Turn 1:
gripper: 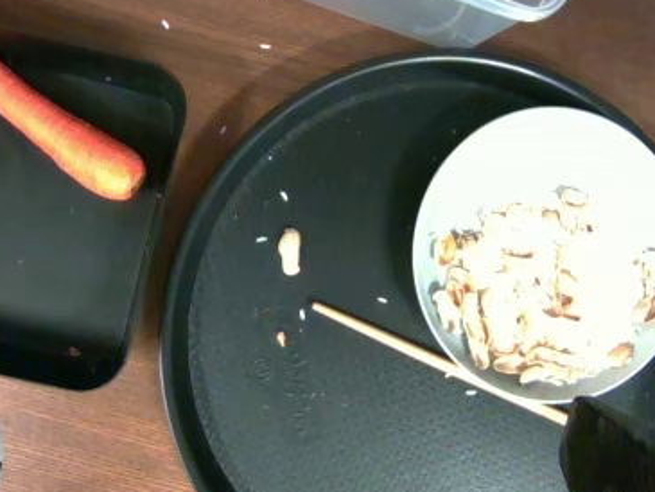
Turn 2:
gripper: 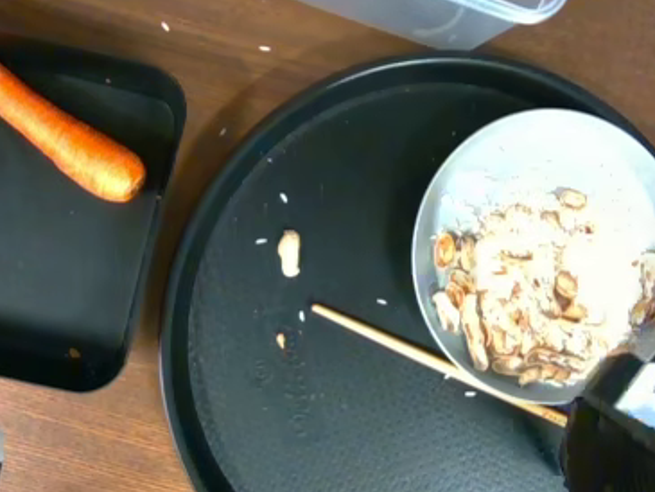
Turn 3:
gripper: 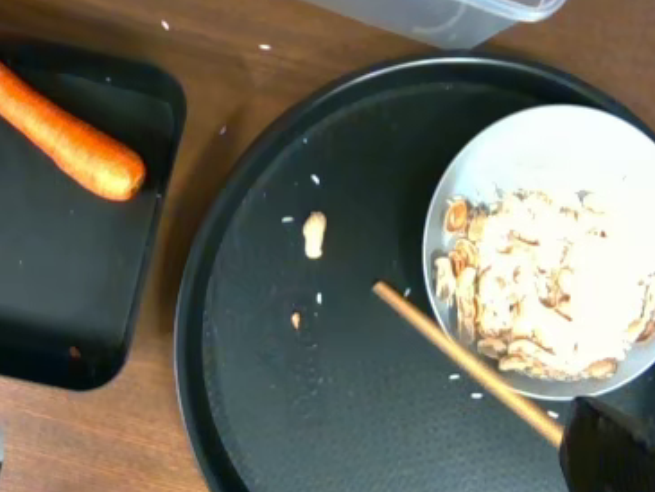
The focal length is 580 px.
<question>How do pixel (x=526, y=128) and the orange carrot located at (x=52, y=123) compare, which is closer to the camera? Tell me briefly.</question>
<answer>the orange carrot located at (x=52, y=123)</answer>
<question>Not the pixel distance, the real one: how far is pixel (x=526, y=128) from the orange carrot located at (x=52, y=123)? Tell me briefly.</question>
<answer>About 11.5 in.</answer>
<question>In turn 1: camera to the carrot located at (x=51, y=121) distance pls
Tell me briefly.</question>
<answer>It's about 12.7 in away.</answer>
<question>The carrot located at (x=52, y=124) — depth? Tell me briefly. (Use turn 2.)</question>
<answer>Close to 12.7 in.</answer>
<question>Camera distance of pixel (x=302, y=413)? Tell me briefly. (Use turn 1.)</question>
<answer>Pixel (x=302, y=413) sits about 14.7 in away.</answer>
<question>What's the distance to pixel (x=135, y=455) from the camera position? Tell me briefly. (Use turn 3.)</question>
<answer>14.1 in from the camera.</answer>
